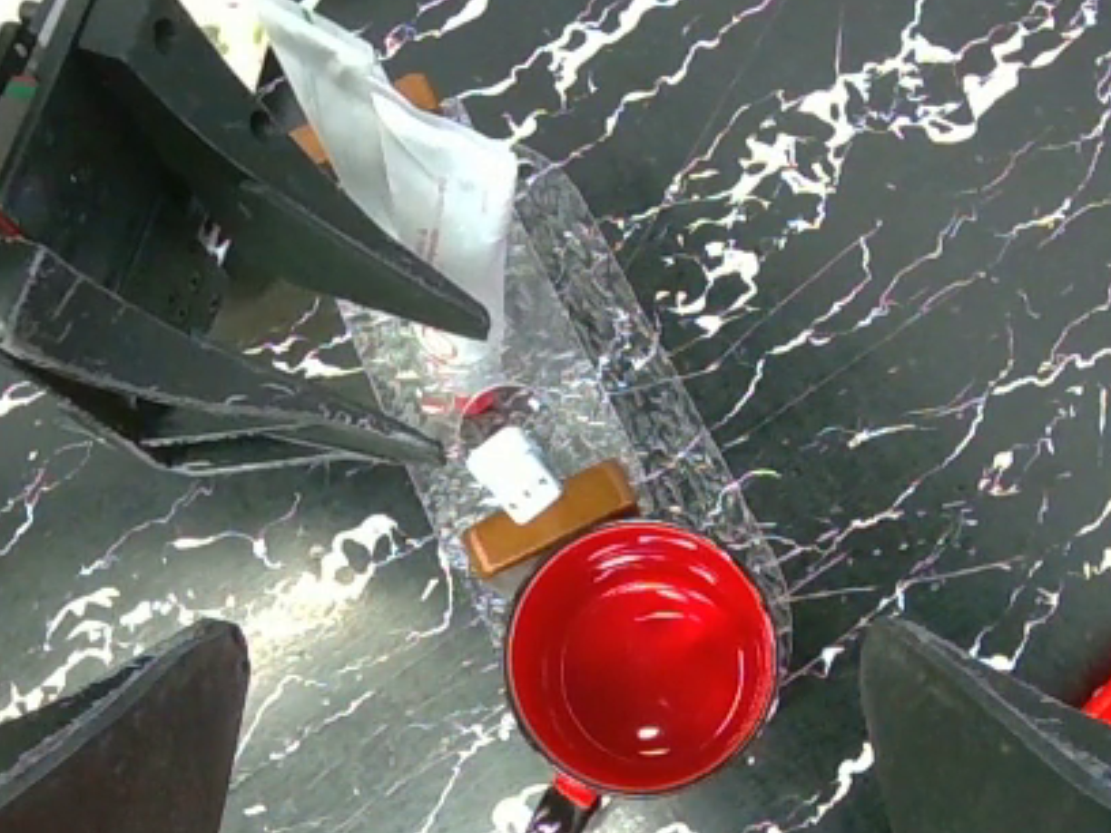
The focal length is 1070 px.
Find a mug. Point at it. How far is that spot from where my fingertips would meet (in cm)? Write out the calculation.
Where the fingertips would meet: pixel (556, 651), depth ≈ 14.9 cm
Mug: pixel (641, 660), depth ≈ 37.6 cm
Ahead = object depth − fingertip depth = 37.6 − 14.9 = 22.7 cm
Right of the fingertips ≈ 2.7 cm
Down from the fingertips ≈ 3.3 cm
Total distance = √(ahead² + right² + down²) = √(22.7² + 2.7² + 3.3²) = 23.1 cm
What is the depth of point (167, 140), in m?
0.249
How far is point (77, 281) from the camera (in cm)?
22.0
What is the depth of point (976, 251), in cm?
44.5
